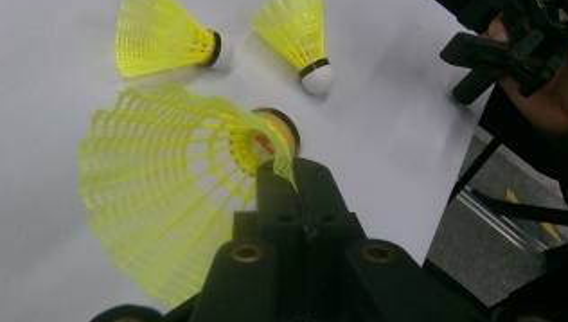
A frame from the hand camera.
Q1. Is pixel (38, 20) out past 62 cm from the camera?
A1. No

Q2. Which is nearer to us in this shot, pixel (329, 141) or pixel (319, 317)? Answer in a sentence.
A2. Of pixel (329, 141) and pixel (319, 317), the lower depth value goes to pixel (319, 317).

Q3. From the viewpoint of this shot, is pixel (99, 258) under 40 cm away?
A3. Yes

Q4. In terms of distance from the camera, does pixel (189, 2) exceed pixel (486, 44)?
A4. Yes

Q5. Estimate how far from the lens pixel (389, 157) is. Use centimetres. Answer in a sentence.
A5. Relative to the camera, pixel (389, 157) sits at a depth of 33.7 cm.

